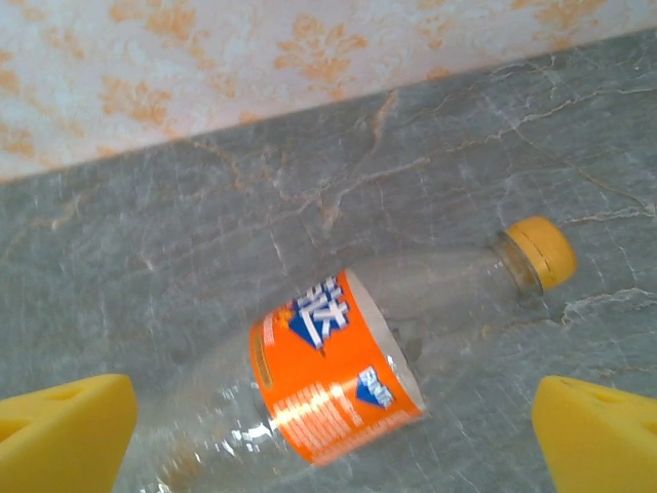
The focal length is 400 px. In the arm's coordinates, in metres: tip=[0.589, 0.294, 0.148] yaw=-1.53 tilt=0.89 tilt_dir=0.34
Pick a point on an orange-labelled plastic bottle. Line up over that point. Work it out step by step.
Orange-labelled plastic bottle: at (339, 370)
Spot straight below the gripper: (391, 398)
Offset right in the image: about -0.017 m
Offset up in the image: about 0.010 m
Image right, in the arm's axes = (cos(yaw), sin(yaw)) = (cos(-1.53), sin(-1.53)) = (0.041, -0.999)
Image up, in the arm's axes = (-sin(yaw), cos(yaw)) = (0.999, 0.041)
Move = offset right * image right + offset up * image up = -0.017 * (0.041, -0.999) + 0.010 * (0.999, 0.041) = (0.009, 0.017) m
Target = tip + move = (0.589, 0.294) + (0.009, 0.017) = (0.598, 0.311) m
Length of the move = sqrt(0.009^2 + 0.017^2) = 0.019 m
Lined up before the move (within 0.02 m)? 0.019 < 0.02, so yes
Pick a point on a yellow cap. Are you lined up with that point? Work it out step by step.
Yellow cap: at (542, 250)
Spot straight below the gripper: (391, 398)
Offset right in the image: about 0.061 m
Offset up in the image: about 0.055 m
Image right, in the arm's axes = (cos(yaw), sin(yaw)) = (cos(-1.53), sin(-1.53)) = (0.041, -0.999)
Image up, in the arm's axes = (-sin(yaw), cos(yaw)) = (0.999, 0.041)
Move = offset right * image right + offset up * image up = 0.061 * (0.041, -0.999) + 0.055 * (0.999, 0.041) = (0.057, -0.059) m
Target = tip + move = (0.589, 0.294) + (0.057, -0.059) = (0.646, 0.235) m
Length of the move = sqrt(0.057^2 + (-0.059)^2) = 0.082 m
Lined up (within 0.02 m)? 0.082 >= 0.02, so no
